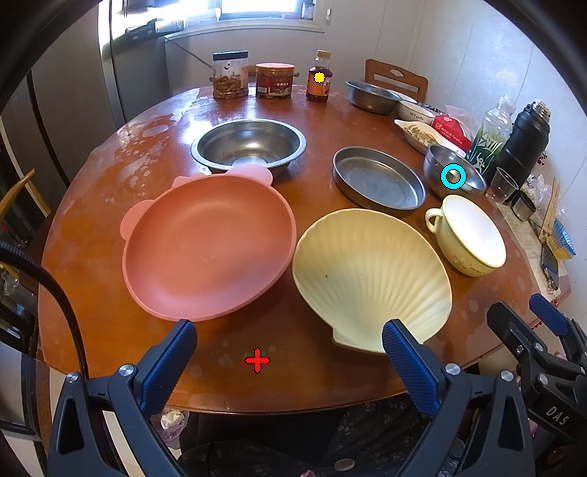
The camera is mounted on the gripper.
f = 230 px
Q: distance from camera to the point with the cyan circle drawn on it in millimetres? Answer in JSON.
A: {"answer_mm": 240}
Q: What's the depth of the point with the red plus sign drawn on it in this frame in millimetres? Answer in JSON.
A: {"answer_mm": 158}
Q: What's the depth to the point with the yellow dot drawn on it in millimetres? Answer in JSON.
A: {"answer_mm": 431}
